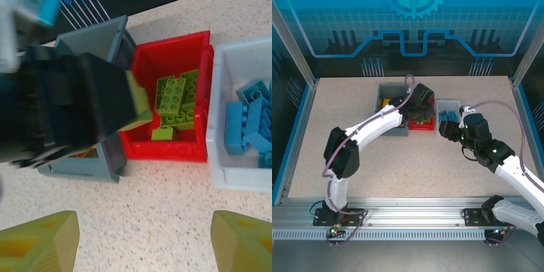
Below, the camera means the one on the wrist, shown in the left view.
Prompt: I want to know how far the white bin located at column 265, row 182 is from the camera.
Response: 0.261 metres

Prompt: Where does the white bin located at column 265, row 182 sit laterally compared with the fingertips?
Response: Right by 0.132 metres

